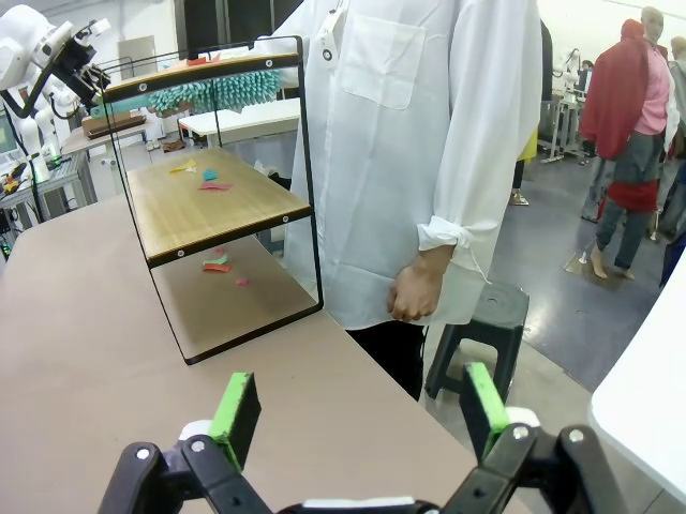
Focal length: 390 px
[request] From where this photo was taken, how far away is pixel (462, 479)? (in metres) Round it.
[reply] Roughly 0.3 m from the viewpoint.
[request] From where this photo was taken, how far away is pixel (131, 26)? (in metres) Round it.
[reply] Roughly 4.8 m from the viewpoint.
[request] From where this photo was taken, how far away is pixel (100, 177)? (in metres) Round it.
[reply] Roughly 3.5 m from the viewpoint.
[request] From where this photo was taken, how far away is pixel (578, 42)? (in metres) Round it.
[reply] Roughly 3.8 m from the viewpoint.
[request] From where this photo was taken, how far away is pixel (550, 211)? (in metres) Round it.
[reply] Roughly 2.7 m from the viewpoint.
